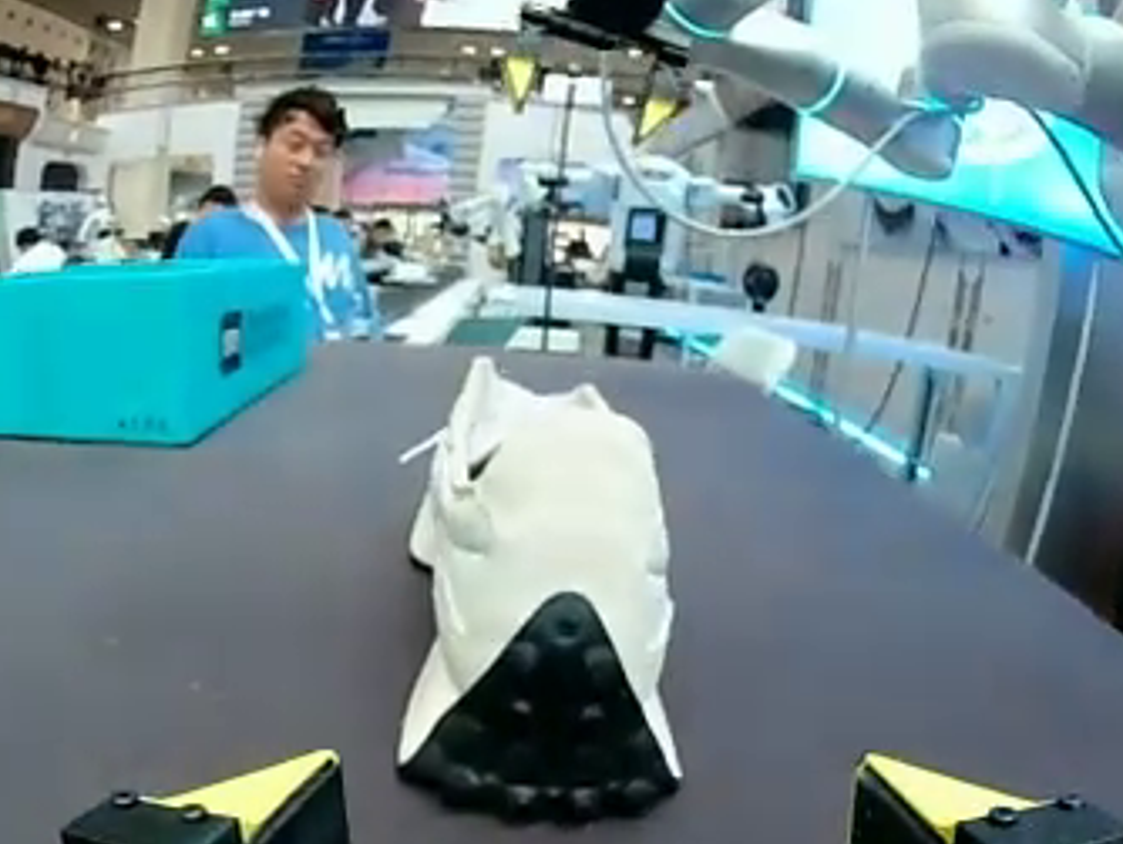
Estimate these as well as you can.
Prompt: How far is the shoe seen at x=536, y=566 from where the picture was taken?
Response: I'd estimate 7.3 in.

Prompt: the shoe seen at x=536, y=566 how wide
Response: It measures about 2.8 in.

